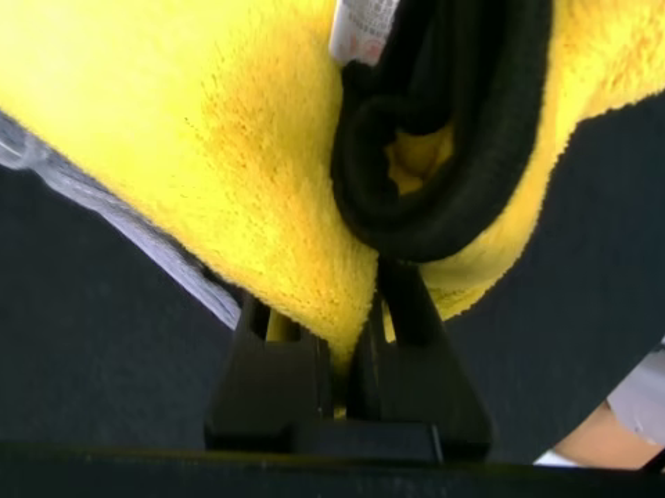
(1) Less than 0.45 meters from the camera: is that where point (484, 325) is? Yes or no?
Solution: yes
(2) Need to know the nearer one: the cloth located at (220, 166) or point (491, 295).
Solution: the cloth located at (220, 166)
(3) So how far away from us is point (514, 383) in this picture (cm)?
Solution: roughly 25.5 centimeters
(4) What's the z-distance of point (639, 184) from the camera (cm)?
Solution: roughly 26.5 centimeters
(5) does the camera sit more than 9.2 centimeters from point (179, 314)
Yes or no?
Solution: yes
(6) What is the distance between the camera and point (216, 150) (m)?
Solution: roughly 0.077 meters
